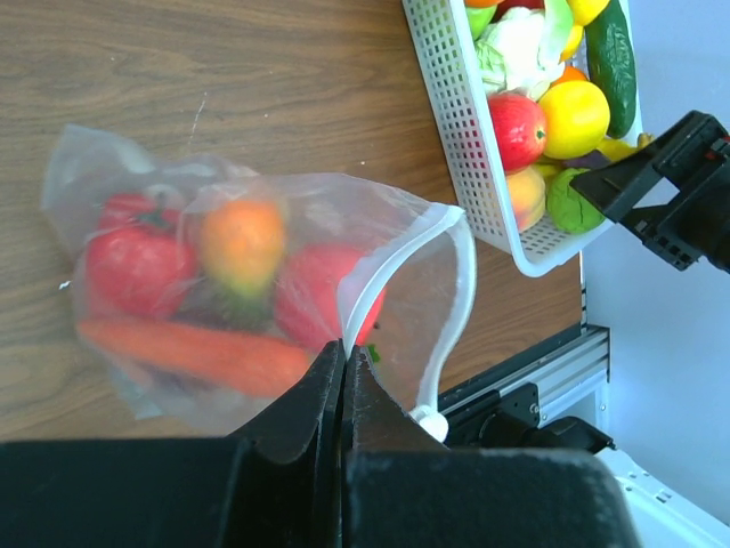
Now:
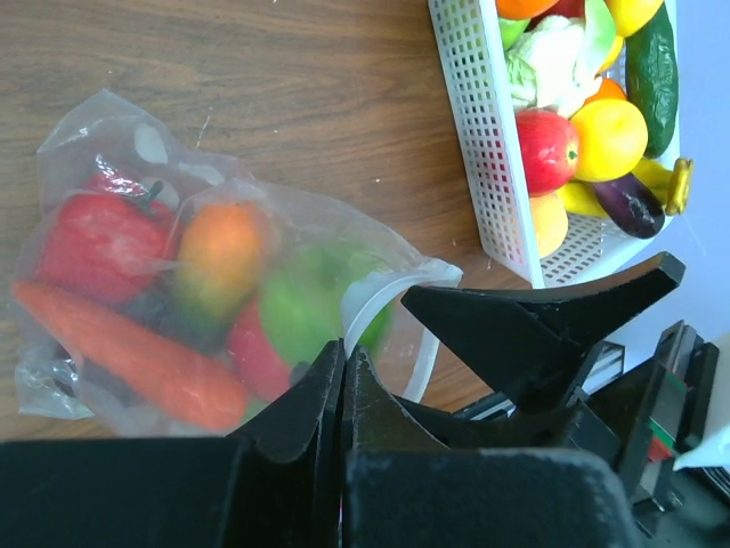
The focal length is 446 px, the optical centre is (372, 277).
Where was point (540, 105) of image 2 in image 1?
[509, 88]
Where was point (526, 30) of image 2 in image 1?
[492, 21]
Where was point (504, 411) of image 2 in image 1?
[496, 391]
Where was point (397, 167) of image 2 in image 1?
[380, 150]
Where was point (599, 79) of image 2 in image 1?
[562, 64]
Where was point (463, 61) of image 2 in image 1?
[436, 49]
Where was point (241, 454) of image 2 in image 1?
on the gripper
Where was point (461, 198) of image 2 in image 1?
[442, 180]
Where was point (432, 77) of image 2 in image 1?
[409, 67]
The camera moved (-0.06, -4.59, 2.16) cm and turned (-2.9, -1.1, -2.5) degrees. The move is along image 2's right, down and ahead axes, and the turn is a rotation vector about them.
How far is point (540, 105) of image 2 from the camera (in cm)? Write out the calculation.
Match in image 1: (509, 88)
Lens distortion: small
Without the rotation = (509, 88) rotated by (2.9, 1.1, 2.5) degrees = (531, 66)
Shift in y = 66 - 105 = -39 px
Pixels from centre = 66 - 277 = -211 px
Depth = (focal length * move down - pixels from centre * move ahead) / shift = (446 * (-4.59) - (-211) * 2.16) / (-39) = (-2047.14 - (-455.76)) / (-39) = -1591.38 / (-39) = 40.8 cm
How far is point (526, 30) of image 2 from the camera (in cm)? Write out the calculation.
Match in image 1: (492, 21)
Lens distortion: small
Without the rotation = (492, 21) rotated by (2.9, 1.1, 2.5) degrees = (517, -6)
Shift in y = -6 - 30 = -36 px
Pixels from centre = -6 - 277 = -283 px
Depth = (focal length * move down - pixels from centre * move ahead) / shift = (446 * (-4.59) - (-283) * 2.16) / (-36) = (-2047.14 - (-611.28)) / (-36) = -1435.86 / (-36) = 39.9 cm
